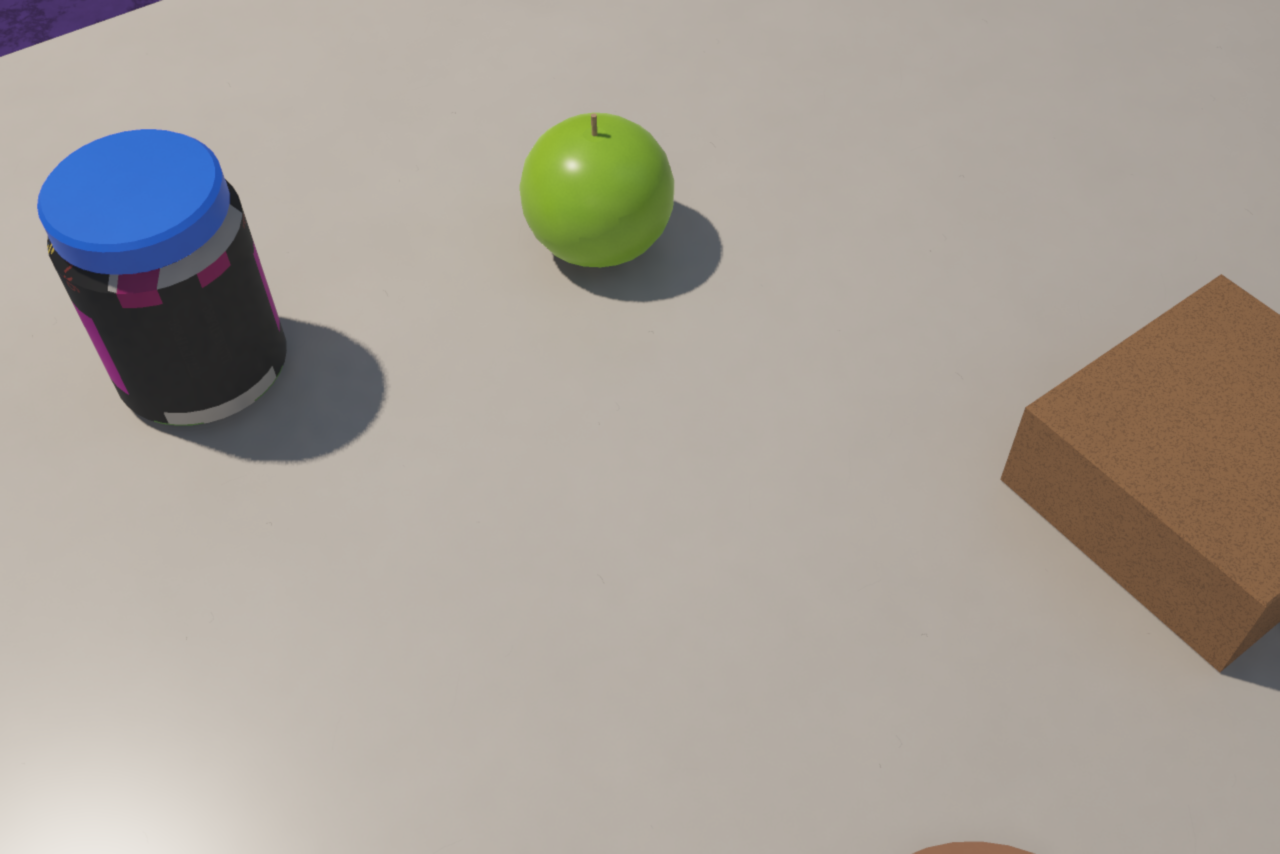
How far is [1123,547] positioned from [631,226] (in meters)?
0.234

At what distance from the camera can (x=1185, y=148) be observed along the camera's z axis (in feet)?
2.112

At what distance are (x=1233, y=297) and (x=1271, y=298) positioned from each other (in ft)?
0.256

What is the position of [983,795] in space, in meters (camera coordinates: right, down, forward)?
(0.115, 0.123, 0.444)

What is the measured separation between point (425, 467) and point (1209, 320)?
31.1 cm

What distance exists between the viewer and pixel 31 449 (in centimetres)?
53.8

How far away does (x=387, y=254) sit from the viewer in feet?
1.984

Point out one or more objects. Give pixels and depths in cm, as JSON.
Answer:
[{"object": "box", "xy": [1172, 467], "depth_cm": 46.9}]

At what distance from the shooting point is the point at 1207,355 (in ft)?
1.642

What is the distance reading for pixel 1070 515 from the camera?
497 mm

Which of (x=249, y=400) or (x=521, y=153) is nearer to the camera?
(x=249, y=400)

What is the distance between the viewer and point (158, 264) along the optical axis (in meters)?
0.473

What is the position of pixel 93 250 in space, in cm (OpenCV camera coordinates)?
(-19.1, -6.2, 46.4)

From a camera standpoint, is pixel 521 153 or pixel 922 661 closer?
pixel 922 661

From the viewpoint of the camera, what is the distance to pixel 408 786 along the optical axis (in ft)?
1.470

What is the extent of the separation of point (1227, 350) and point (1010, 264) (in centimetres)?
11.8

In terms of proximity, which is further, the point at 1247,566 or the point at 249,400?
the point at 249,400

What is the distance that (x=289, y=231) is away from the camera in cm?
61.5
